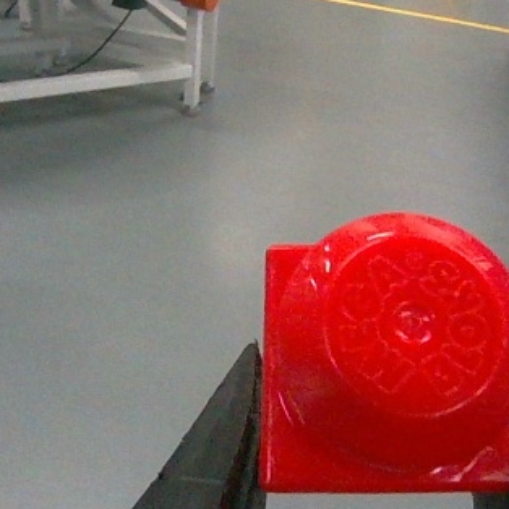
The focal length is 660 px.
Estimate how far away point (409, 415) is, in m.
0.07
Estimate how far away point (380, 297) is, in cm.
7.1
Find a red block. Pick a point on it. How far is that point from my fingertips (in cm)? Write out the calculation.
Where the fingertips would meet: at (364, 368), depth: about 10.1 cm
Red block: at (397, 362), depth: about 6.8 cm
Ahead = object depth - fingertip depth = 6.8 - 10.1 = -3.3 cm
Right of the fingertips: about 0.0 cm
Down from the fingertips: about -0.8 cm
Total distance = sqrt(ahead^2 + right^2 + down^2) = sqrt((-3.3)^2 + 0.0^2 + (-0.8)^2) = 3.4 cm
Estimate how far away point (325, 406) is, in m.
0.07
